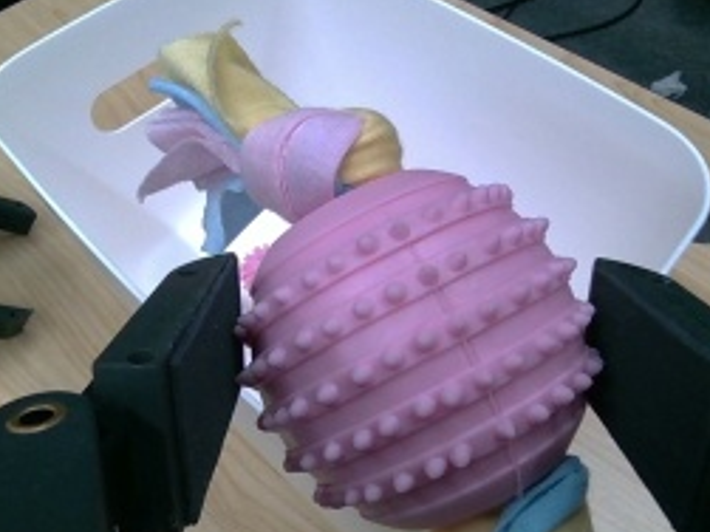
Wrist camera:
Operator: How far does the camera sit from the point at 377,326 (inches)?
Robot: 3.2 inches.
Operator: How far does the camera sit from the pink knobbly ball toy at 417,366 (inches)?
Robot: 3.1 inches.
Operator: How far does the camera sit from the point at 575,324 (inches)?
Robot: 3.4 inches.
